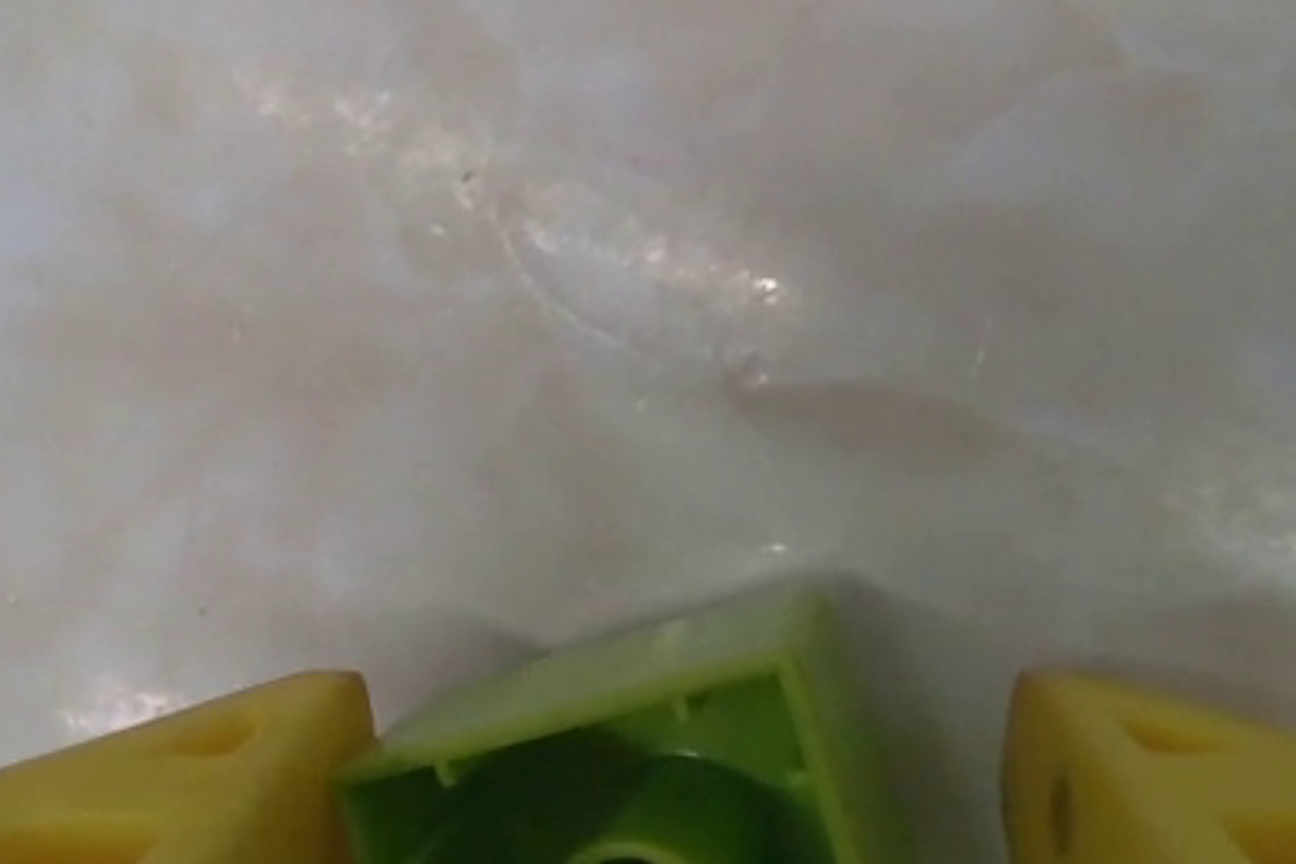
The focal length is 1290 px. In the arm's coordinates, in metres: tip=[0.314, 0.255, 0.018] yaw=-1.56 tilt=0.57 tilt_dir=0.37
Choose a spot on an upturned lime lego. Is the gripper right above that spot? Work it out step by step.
Upturned lime lego: pixel (623, 842)
Spot straight below the gripper: (693, 735)
Offset right in the image: about -0.001 m
Offset up in the image: about -0.002 m
Image right, in the arm's axes = (cos(yaw), sin(yaw)) = (cos(-1.56), sin(-1.56)) = (0.011, -1.000)
Image up, in the arm's axes = (-sin(yaw), cos(yaw)) = (1.000, 0.011)
Move = offset right * image right + offset up * image up = -0.001 * (0.011, -1.000) + (-0.002) * (1.000, 0.011) = (-0.002, 0.001) m
New position = tip + move = (0.314, 0.255) + (-0.002, 0.001) = (0.312, 0.256) m
Distance to move = sqrt((-0.002)^2 + 0.001^2) = 0.002 m
Lined up (within 0.02 m)? 0.002 < 0.02, so yes
